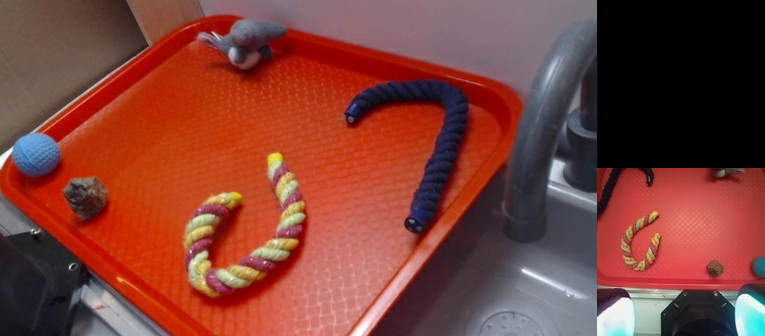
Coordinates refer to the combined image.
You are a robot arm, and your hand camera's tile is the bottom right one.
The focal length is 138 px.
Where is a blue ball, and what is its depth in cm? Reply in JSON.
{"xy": [763, 266], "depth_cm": 25.8}
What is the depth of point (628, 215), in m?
0.304
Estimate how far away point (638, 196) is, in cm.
30.7
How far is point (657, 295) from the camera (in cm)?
28.8
